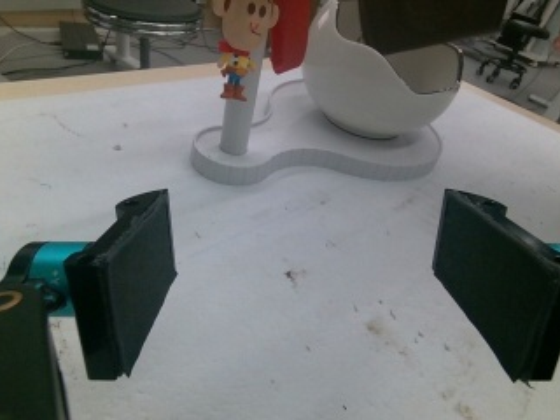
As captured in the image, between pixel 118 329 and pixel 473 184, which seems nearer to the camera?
pixel 118 329

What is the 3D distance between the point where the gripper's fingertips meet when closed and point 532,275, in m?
0.057

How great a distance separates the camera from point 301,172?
29.3cm

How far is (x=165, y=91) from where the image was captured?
1.158ft

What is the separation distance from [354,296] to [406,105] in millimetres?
158

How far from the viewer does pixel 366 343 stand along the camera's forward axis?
0.184 m

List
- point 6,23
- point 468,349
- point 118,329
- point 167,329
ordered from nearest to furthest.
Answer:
point 118,329 < point 167,329 < point 468,349 < point 6,23

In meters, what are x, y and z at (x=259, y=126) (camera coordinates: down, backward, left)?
(-0.068, -0.309, 0.017)

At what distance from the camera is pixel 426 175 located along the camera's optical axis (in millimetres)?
335

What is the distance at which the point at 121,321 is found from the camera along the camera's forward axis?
0.234ft

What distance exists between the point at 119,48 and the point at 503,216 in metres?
1.999

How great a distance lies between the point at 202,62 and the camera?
6.878 feet

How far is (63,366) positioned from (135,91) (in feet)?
0.868

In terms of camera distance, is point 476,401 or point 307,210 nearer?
point 476,401

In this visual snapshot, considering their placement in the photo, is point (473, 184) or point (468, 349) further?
point (473, 184)

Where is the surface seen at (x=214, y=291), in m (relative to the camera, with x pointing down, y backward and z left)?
(0.040, -0.188, 0.033)

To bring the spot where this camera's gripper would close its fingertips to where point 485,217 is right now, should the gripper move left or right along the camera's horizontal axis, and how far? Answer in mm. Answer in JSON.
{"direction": "right", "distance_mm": 39}

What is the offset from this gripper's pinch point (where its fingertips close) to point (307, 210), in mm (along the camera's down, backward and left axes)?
(-6, -144, -10)

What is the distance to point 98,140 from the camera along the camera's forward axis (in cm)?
26.6

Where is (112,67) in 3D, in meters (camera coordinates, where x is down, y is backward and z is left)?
(-0.685, -1.786, 0.804)

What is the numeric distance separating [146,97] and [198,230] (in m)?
0.178

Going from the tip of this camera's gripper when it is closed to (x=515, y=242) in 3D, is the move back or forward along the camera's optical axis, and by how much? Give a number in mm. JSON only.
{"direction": "back", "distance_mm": 35}

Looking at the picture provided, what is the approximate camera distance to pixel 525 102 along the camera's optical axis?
284.5 cm

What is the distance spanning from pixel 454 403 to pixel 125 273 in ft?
0.535

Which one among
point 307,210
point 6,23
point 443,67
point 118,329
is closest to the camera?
point 118,329

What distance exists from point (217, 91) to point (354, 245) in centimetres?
22.9

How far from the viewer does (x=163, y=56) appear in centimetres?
202.8
